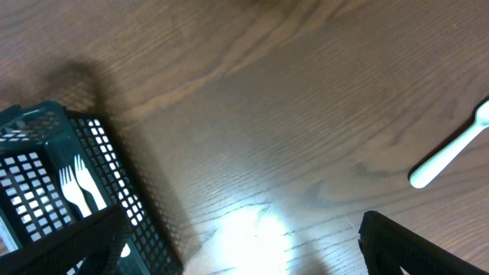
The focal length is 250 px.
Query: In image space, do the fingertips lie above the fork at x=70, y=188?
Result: No.
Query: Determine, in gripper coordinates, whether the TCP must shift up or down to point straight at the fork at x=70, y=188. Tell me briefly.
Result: Move down.
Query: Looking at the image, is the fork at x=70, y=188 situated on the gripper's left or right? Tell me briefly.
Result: My answer: left.
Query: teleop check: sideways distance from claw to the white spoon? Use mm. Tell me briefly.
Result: Close to 244 millimeters right.
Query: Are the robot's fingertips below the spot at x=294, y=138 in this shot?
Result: Yes.
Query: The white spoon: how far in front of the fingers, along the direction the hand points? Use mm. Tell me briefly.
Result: 198 millimeters ahead.
